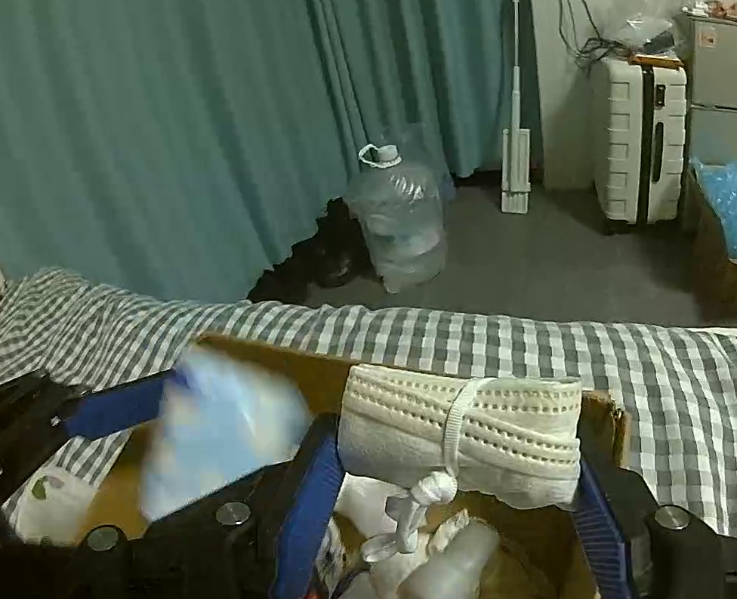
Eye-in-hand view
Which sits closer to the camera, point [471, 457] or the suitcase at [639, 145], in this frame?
Point [471, 457]
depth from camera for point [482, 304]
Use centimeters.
140.9 centimetres
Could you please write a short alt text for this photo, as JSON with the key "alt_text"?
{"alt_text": "Gripper jaws hold a folded white bundle and a blurred light blue item above a cardboard box, with a checked cloth and a green curtain behind."}
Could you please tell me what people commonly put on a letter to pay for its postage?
A postage stamp
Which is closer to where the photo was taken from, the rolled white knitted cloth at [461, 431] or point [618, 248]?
The rolled white knitted cloth at [461, 431]
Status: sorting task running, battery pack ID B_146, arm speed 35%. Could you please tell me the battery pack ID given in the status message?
The battery pack ID is B_146.
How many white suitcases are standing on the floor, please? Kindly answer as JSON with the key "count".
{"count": 1}
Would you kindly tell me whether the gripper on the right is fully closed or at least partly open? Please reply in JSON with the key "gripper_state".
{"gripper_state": "partly open"}
